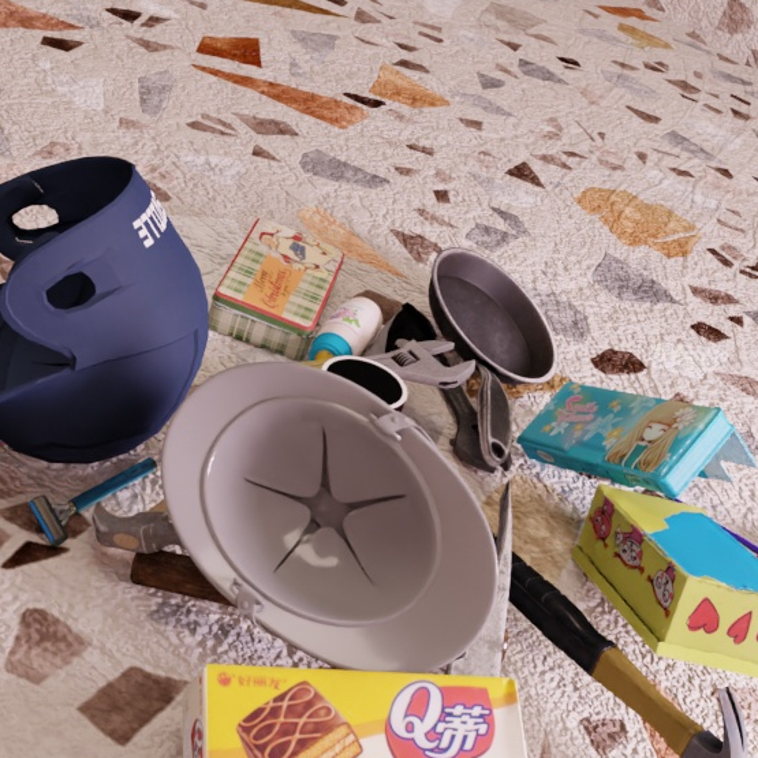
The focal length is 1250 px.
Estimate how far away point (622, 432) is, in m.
1.173
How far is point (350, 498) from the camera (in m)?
0.889
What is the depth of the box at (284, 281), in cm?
138.0
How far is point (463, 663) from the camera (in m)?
0.986
